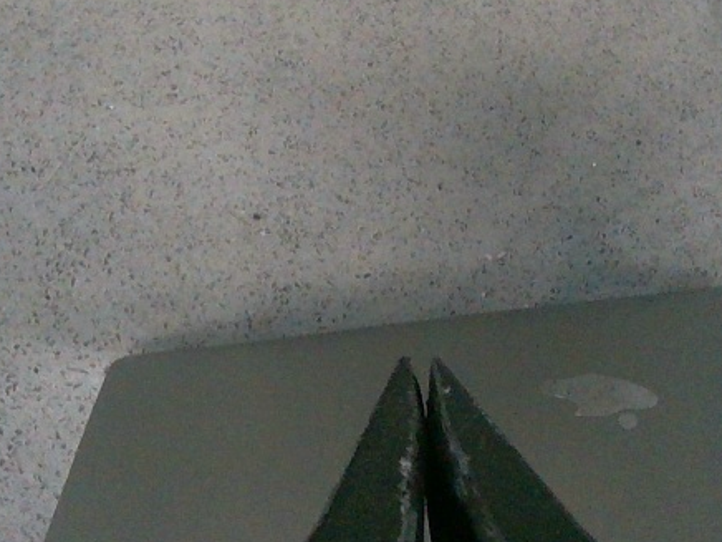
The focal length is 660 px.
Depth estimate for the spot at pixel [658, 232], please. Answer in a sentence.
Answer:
Its depth is about 0.352 m.
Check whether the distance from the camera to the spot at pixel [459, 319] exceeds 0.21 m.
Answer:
Yep.
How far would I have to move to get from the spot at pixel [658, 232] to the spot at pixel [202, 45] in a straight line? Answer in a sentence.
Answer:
My estimate is 0.259 m.
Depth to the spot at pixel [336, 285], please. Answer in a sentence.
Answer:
The spot at pixel [336, 285] sits about 0.302 m away.
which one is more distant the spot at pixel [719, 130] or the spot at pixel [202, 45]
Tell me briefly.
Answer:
The spot at pixel [719, 130], I'd say.
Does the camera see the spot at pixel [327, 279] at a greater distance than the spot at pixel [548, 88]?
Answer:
Nope.
